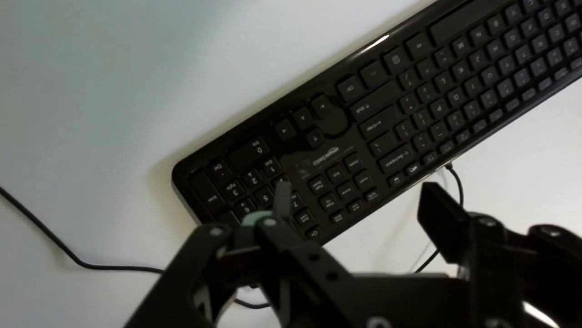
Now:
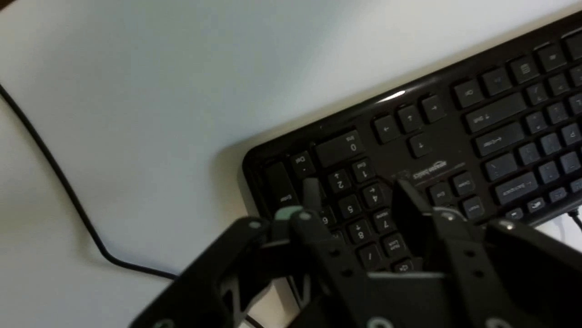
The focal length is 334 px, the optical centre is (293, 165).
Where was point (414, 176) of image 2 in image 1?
[314, 163]
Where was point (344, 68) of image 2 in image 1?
[244, 80]
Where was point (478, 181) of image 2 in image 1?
[365, 159]
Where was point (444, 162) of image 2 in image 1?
[337, 148]
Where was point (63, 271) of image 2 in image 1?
[48, 279]
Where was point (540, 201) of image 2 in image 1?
[416, 165]
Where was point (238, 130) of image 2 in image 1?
[163, 148]
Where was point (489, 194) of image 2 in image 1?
[376, 167]
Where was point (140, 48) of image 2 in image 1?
[59, 94]
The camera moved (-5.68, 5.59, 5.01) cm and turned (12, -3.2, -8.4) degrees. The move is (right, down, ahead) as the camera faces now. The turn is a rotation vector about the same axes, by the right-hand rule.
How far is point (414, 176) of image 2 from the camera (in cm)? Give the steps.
Match in image 1: (314, 163)
Lens distortion: small
Corrected for the turn = (314, 163) rotated by (-12, 3.2, 8.4) degrees = (328, 238)
Disparity in x = 328 - 414 = -86 px
Pixels from centre = 328 - 293 = 35 px
Depth = (focal length × move right - pixels from centre × move ahead) / disparity = (334 × (-5.68) - 35 × 5.01) / (-86) = (-1897.12 - 175.35) / (-86) = -2072.47 / (-86) = 24.1 cm
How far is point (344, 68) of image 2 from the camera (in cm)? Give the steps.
Match in image 1: (244, 80)
Lens distortion: small
Corrected for the turn = (244, 80) rotated by (-12, 3.2, 8.4) degrees = (272, 147)
Disparity in y = 147 - 68 = 79 px
Pixels from centre = 147 - 165 = -18 px
Depth = (focal length × move down - pixels from centre × move ahead) / disparity = (334 × 5.59 - (-18) × 5.01) / 79 = (1867.06 - (-90.18)) / 79 = 1957.24 / 79 = 24.8 cm
